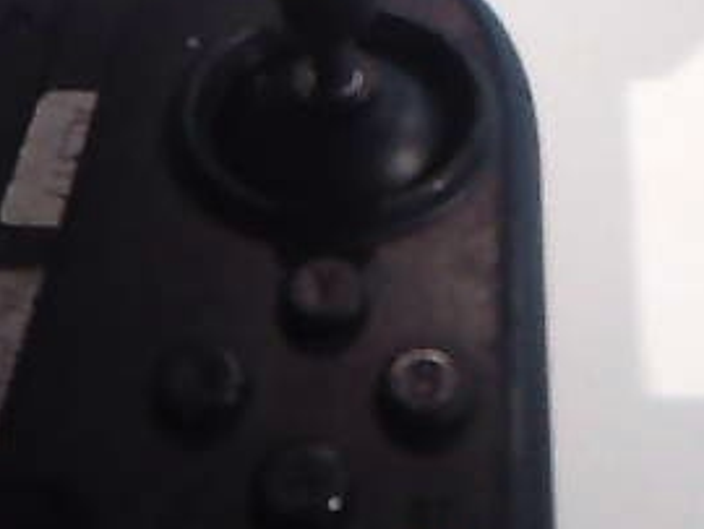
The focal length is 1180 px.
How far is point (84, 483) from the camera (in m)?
0.09
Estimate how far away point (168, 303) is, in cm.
9.4
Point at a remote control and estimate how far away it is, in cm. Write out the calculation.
Pixel: (277, 415)
Edges: (16, 381), (543, 381)
Size in pixels = 543 - 16 = 527 px
Physical size ≈ 4.0 cm
Distance = focal length · physical size / size in pixels = 1180 · 4.0 / 527 = 9.0 cm
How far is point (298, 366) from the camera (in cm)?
9.0
